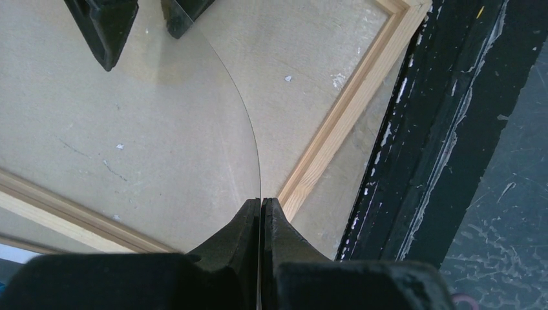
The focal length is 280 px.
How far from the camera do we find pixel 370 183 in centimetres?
27.5

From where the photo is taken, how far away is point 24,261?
10.49 inches

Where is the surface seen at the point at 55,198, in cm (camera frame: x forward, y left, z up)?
(25.4, 20.6, -3.8)

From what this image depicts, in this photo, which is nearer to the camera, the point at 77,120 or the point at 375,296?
the point at 375,296

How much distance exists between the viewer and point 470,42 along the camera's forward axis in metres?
0.25

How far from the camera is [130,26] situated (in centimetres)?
14.9

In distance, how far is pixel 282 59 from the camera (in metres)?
0.24

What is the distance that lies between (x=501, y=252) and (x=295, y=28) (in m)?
0.32

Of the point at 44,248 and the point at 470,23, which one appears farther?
the point at 44,248

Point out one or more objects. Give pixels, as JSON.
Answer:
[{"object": "clear pane", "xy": [161, 129]}]

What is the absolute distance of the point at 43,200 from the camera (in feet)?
0.82

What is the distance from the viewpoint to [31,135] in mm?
242

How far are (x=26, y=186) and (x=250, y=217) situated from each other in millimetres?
258

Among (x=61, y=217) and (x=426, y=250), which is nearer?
(x=61, y=217)

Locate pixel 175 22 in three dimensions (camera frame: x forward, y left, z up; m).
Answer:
(0.229, 0.085, 0.112)

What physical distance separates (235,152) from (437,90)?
196 millimetres

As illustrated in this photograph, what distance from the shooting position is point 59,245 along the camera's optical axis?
0.27m
